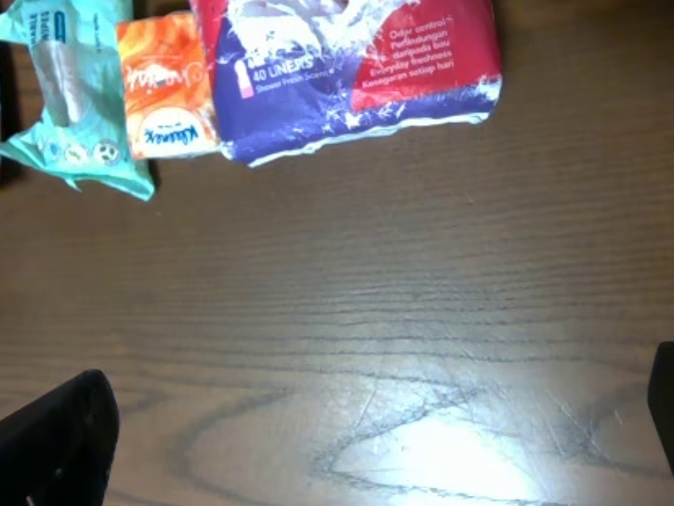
[INFO] end-effector offset to the orange packet at (170, 116): left by 4.0 in, then up by 0.1 in, then forward by 7.5 in
[INFO] left-right and up-down from the gripper's centerline to the teal packet at (62, 18): left by 6.3 in, then up by 1.9 in
[INFO] remaining gripper advance to the teal packet at (62, 18): 8.6 in
